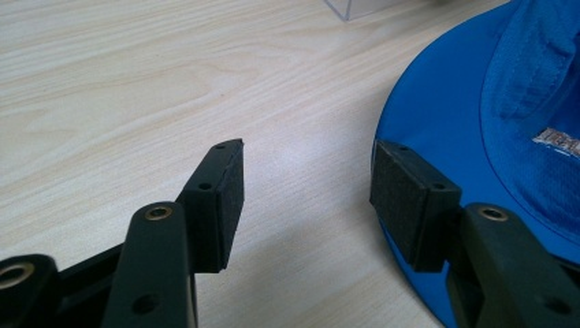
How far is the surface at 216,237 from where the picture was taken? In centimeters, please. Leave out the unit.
7.9
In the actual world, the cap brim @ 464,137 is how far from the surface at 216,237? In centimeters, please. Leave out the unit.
11.9
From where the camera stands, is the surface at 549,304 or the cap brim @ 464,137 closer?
surface at 549,304
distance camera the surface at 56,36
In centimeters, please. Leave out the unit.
19.2
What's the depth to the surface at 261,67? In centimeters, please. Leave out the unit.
18.4
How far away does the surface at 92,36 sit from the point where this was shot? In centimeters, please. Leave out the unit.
19.3
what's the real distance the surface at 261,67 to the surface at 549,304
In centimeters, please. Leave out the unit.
17.0
